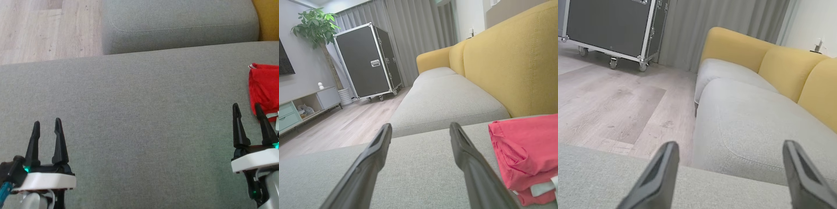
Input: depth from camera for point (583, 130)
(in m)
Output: 1.29 meters
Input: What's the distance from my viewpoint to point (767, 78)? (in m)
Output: 2.41 meters
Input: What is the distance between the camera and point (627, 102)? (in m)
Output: 1.84 meters
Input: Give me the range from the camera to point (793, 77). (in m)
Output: 1.81 meters
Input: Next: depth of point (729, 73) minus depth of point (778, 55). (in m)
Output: -0.37 meters
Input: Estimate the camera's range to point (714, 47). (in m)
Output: 2.83 meters
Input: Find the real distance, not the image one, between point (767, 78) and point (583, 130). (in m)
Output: 1.66 meters
